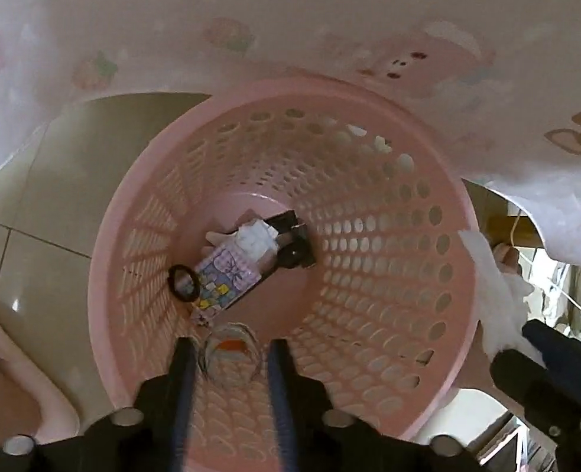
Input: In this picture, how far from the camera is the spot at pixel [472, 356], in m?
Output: 0.430 metres.
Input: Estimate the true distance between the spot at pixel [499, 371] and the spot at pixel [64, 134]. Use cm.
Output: 41.6 centimetres.
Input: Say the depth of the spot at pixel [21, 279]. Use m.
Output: 0.314 metres.
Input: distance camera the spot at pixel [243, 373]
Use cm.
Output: 11.9 centimetres.
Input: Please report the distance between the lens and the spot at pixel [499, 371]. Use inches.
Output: 4.6 inches.
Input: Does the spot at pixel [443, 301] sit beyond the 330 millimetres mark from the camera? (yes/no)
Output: No.
